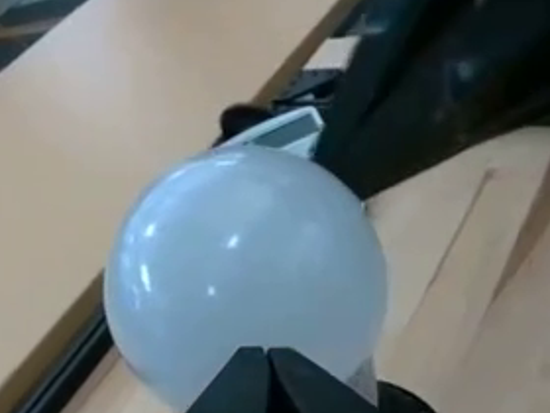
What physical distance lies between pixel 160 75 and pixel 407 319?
0.649 m

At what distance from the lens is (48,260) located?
0.696m

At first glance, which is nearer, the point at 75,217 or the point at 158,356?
the point at 158,356

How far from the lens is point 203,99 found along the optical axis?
868 millimetres

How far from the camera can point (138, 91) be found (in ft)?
3.216

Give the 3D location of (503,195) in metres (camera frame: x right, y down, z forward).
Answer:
(0.184, -0.007, 0.539)

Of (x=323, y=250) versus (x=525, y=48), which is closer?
(x=323, y=250)

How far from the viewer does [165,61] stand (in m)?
1.025

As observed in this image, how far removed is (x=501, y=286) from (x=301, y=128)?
10.55 inches

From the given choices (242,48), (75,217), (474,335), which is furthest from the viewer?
(242,48)

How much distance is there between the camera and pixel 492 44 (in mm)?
143

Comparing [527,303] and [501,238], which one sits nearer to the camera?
[527,303]

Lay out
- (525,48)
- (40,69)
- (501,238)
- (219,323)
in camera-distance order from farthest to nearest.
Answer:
(40,69), (501,238), (525,48), (219,323)

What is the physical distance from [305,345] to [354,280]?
0.015m

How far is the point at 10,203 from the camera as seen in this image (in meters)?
0.840

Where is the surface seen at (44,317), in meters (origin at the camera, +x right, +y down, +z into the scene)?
(-0.233, 0.112, 0.615)

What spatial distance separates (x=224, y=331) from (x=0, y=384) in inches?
20.71

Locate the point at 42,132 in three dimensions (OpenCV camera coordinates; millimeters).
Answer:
(-371, -117, 992)

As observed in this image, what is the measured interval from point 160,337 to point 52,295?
567 millimetres

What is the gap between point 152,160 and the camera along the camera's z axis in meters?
0.789

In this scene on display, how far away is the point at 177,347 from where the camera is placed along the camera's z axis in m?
0.116

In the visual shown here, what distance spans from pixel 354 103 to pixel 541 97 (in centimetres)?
4.9

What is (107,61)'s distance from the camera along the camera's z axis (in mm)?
1142
